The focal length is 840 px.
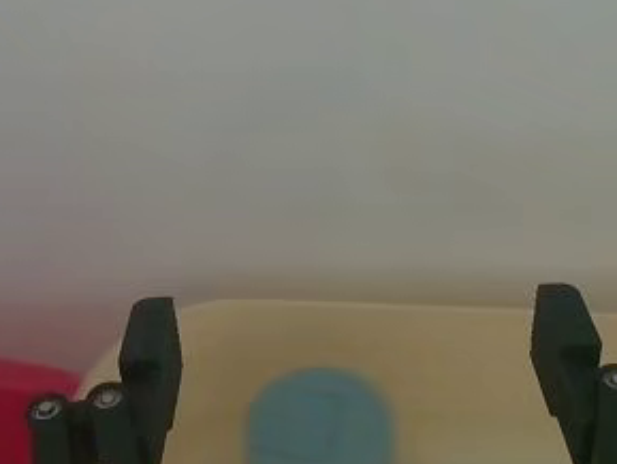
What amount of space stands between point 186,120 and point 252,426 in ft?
0.406

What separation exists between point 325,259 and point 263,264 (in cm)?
2.7

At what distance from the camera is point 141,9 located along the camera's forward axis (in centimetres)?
29.0

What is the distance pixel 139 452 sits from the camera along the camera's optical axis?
0.149 meters

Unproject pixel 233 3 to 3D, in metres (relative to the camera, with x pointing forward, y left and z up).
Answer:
(0.285, 0.026, 0.079)

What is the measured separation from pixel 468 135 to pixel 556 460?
0.149m

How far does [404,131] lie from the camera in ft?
1.031

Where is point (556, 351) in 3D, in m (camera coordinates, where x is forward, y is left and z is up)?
(0.163, -0.048, -0.023)

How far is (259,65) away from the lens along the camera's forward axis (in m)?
0.300

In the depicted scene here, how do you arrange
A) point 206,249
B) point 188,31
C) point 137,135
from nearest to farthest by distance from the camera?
point 188,31
point 137,135
point 206,249

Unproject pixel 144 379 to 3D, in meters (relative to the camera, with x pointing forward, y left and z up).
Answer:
(0.161, 0.031, -0.027)

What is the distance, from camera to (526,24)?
282 mm

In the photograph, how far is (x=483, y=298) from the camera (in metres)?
0.365

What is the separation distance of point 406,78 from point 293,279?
0.363ft

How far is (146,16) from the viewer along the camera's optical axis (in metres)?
0.291

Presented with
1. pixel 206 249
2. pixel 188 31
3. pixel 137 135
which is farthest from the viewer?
pixel 206 249

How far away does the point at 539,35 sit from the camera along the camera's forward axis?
284mm

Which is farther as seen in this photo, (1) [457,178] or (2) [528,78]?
(1) [457,178]

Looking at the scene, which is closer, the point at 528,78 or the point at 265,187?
the point at 528,78

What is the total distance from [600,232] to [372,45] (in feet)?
0.408

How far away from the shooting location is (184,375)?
35.2 cm

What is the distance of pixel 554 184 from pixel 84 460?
8.97 inches

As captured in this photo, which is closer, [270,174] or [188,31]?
[188,31]
